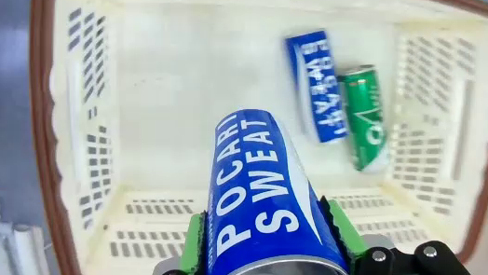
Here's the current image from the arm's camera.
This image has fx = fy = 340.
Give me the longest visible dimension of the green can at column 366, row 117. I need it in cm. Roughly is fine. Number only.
11

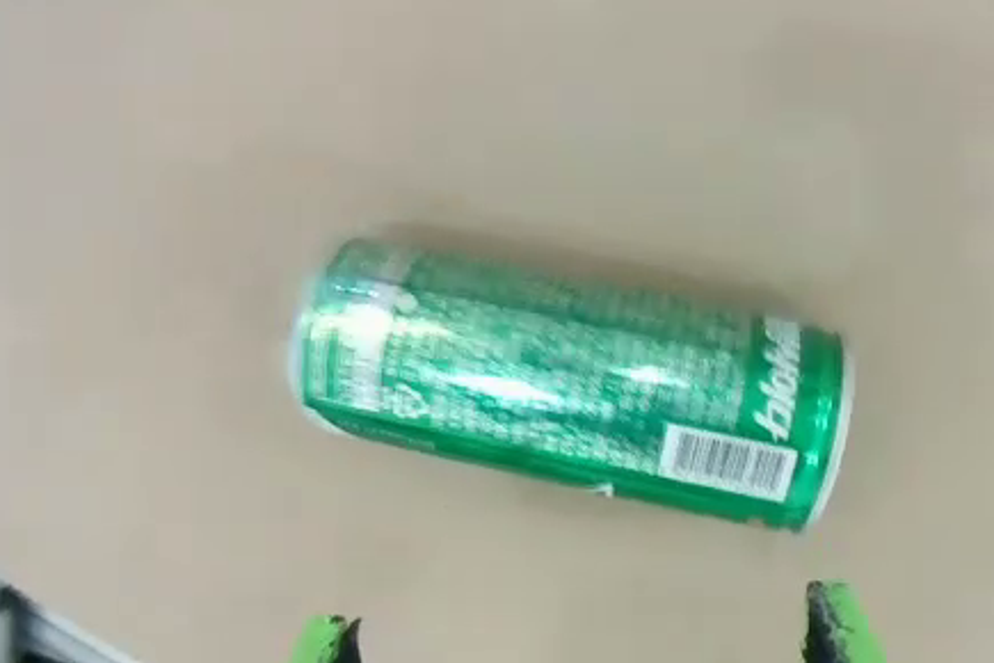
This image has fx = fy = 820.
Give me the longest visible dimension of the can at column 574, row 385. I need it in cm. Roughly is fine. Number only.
13

